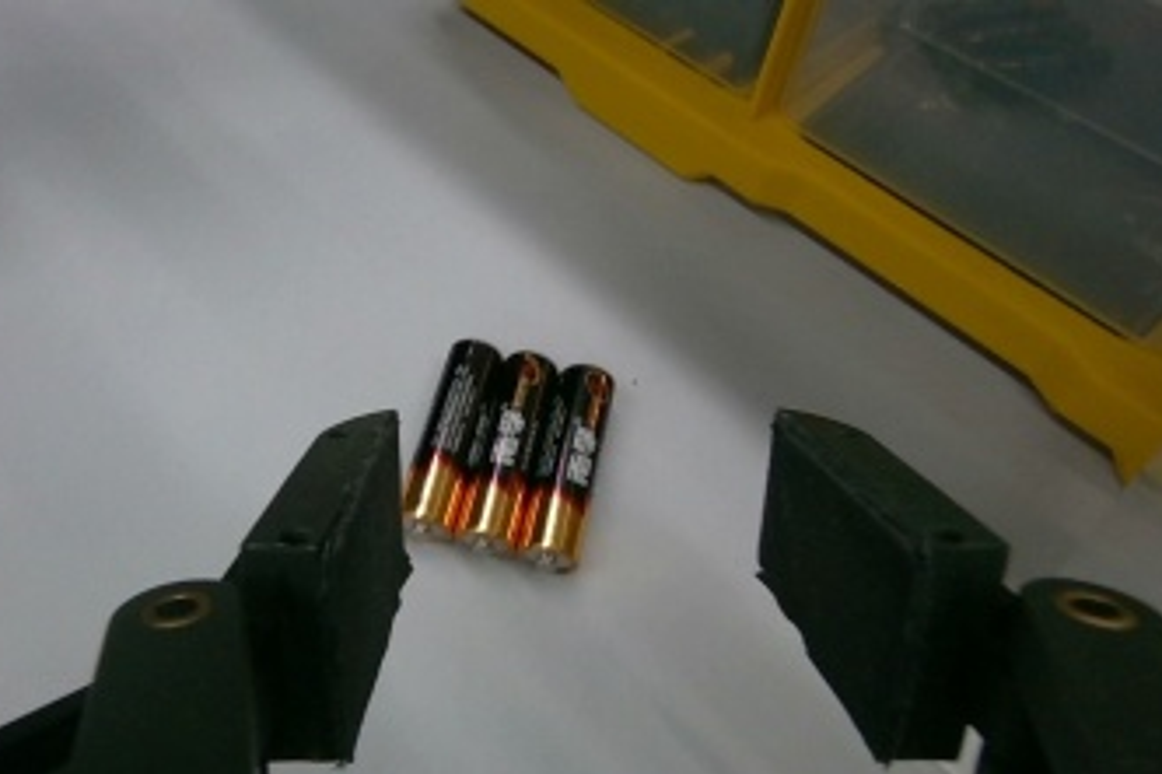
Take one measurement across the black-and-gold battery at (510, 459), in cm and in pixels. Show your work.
Real span: about 4.9 cm
Endpoints: (485, 551), (540, 356)
Apparent span = sqrt((540 - 485)^2 + (551 - 356)^2) = 203 px
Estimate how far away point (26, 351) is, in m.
0.20
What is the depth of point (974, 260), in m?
0.19
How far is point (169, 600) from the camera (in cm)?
6.9
